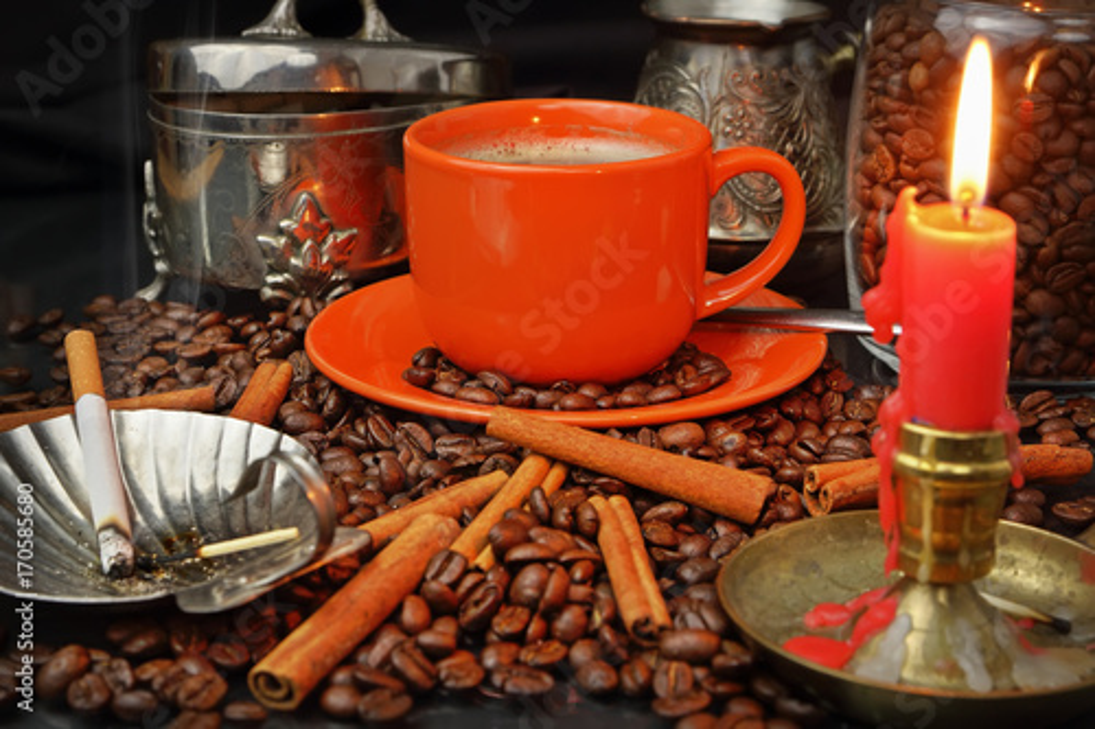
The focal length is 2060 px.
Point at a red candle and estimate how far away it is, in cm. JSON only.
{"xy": [947, 298], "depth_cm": 39.9}
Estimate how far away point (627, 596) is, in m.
0.461
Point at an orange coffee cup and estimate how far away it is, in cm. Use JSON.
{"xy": [574, 235], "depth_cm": 53.5}
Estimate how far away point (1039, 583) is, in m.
0.457
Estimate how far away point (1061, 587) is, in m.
0.455
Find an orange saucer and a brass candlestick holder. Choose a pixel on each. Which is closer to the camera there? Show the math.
Orange saucer: pixel (397, 333), depth ≈ 59.6 cm
Brass candlestick holder: pixel (944, 563), depth ≈ 41.8 cm
Depths: 41.8 < 59.6
Closer: brass candlestick holder
